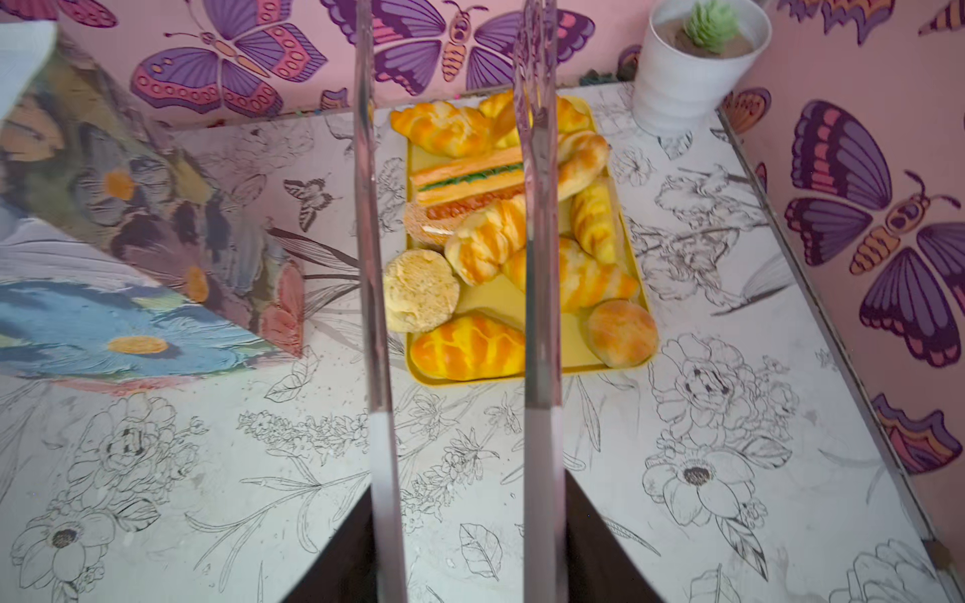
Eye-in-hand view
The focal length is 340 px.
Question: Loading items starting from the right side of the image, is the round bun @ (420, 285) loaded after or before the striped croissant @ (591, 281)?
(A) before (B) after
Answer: (B)

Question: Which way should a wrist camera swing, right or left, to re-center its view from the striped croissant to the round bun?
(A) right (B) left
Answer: (B)

